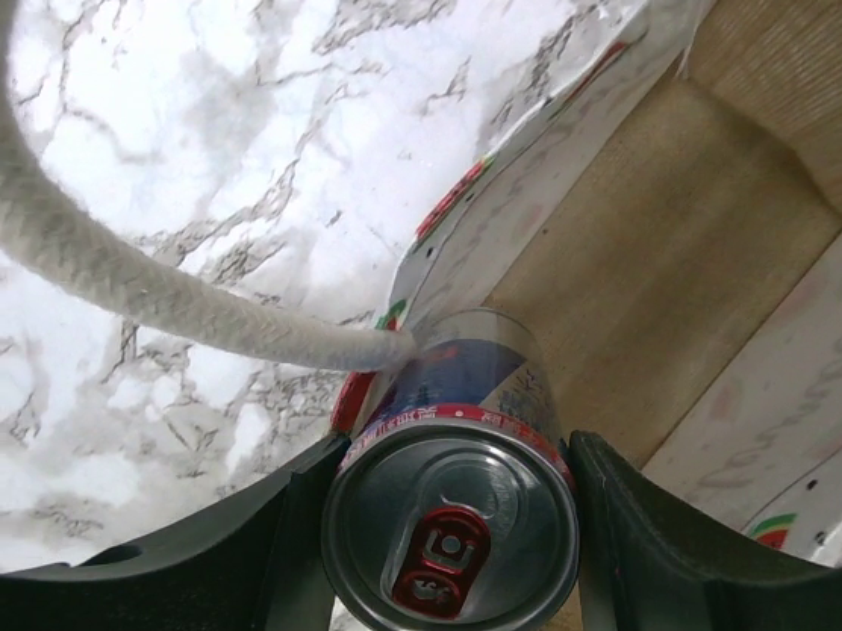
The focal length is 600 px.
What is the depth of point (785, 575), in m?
0.07
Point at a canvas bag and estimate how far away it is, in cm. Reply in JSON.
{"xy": [738, 286], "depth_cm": 28.6}
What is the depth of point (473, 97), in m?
0.28
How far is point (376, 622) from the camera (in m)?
0.12
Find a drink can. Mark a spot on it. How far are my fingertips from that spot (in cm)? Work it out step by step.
Where the fingertips would meet: pixel (461, 445), depth ~ 14.9 cm
Drink can: pixel (452, 522), depth ~ 11.6 cm
Ahead = object depth - fingertip depth = 11.6 - 14.9 = -3.3 cm
Right of the fingertips ~ 0.0 cm
Down from the fingertips ~ 1.1 cm
Distance = sqrt(ahead**2 + right**2 + down**2) = sqrt((-3.3)**2 + 0.0**2 + 1.1**2) = 3.5 cm
